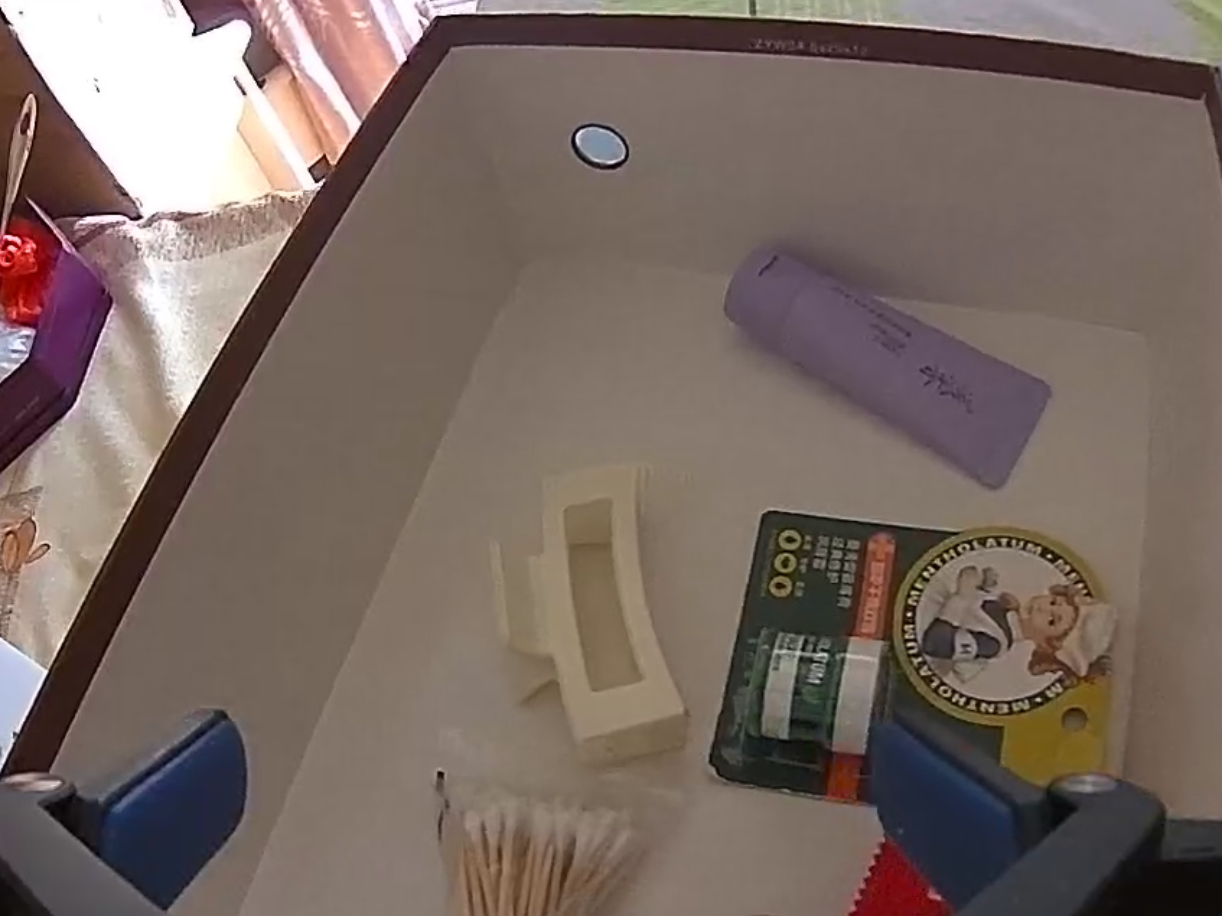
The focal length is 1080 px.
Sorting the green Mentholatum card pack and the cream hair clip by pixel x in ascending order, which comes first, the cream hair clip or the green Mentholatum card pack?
the cream hair clip

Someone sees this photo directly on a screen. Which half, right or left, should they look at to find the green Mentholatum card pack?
right

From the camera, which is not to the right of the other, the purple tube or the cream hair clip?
the cream hair clip

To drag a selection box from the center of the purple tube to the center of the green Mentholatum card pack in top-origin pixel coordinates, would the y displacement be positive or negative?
positive

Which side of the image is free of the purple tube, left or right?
left

